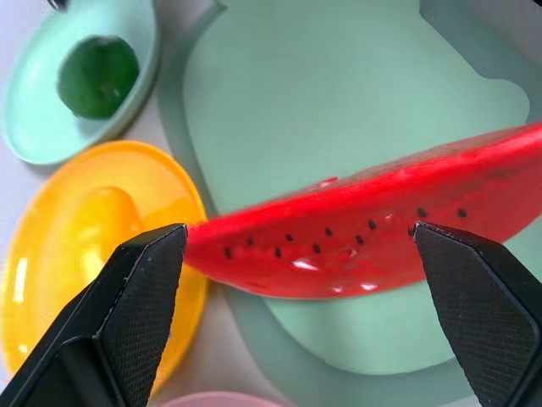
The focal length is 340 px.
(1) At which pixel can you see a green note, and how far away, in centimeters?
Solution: There isn't a green note in this view.
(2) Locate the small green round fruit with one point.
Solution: (98, 74)
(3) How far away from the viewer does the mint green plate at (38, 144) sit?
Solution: Roughly 30.5 cm
